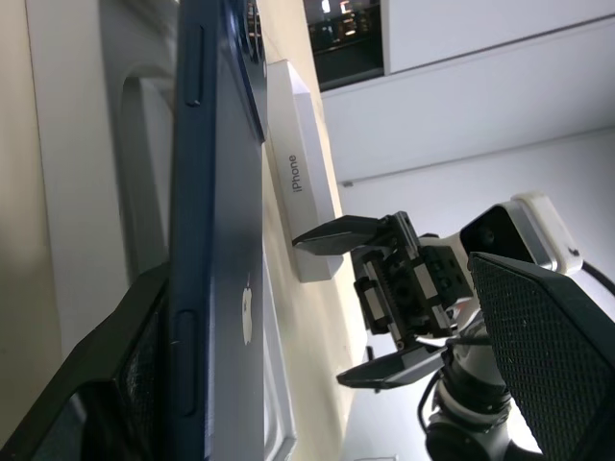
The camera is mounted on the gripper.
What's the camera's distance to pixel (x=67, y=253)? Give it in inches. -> 3.8
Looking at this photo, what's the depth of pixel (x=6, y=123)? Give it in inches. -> 3.6
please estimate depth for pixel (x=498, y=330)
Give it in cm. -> 8.9
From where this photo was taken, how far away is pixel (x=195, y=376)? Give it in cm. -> 6.4
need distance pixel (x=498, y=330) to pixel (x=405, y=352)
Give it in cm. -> 13.1
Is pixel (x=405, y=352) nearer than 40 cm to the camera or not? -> yes
